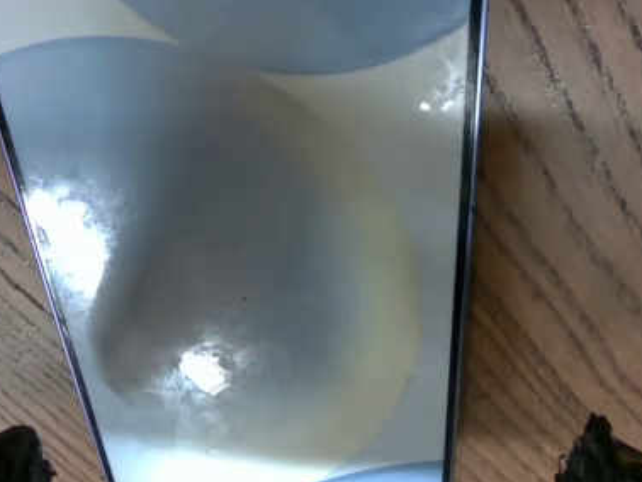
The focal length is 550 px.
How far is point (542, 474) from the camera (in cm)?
12.6
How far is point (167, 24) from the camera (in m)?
0.081
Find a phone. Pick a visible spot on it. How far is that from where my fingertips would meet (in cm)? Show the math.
Where the fingertips would meet: at (310, 458), depth ≈ 9.5 cm
Phone: at (233, 94), depth ≈ 8.5 cm
Ahead = object depth - fingertip depth = 8.5 - 9.5 = -1.0 cm
Right of the fingertips ≈ -1.2 cm
Down from the fingertips ≈ -6.0 cm
Straight-line distance = √(ahead² + right² + down²) = √((-1.0)² + (-1.2)² + (-6.0)²) = 6.2 cm
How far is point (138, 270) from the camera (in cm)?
9.9
